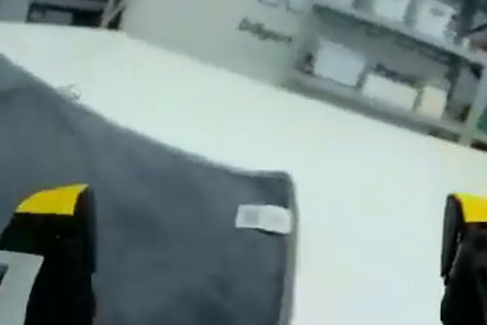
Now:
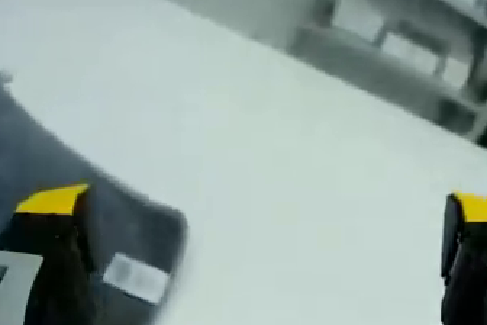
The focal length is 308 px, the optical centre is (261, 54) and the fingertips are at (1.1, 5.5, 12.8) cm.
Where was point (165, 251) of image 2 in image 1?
[284, 195]
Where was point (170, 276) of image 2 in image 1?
[292, 213]
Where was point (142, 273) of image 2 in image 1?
[271, 212]
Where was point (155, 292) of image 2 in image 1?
[287, 224]
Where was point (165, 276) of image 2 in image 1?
[290, 213]
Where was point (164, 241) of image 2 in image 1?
[278, 189]
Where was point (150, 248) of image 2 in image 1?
[268, 197]
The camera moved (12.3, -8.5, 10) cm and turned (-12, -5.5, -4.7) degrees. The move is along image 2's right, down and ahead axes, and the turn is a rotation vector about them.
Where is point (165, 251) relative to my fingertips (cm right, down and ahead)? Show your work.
Same point in image 1: (284, 195)
Lens distortion: too large to triangulate
Estimated depth ≈ 21.7 cm
Right of the camera ≈ -8.2 cm
Down from the camera ≈ 17.0 cm
Offset = (right, down, depth) - fingertips = (-8.2, 17.0, 21.7) - (1.1, 5.5, 12.8) = (-9.3, 11.5, 8.9) cm
Between the fingers? no
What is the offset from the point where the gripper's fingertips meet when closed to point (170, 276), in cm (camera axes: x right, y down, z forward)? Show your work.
Same point in image 1: (292, 213)
Lens distortion: too large to triangulate
Estimated depth ≈ 19.9 cm
Right of the camera ≈ -7.6 cm
Down from the camera ≈ 18.4 cm
Offset = (right, down, depth) - fingertips = (-7.6, 18.4, 19.9) - (1.1, 5.5, 12.8) = (-8.7, 12.9, 7.1) cm
Between the fingers? no
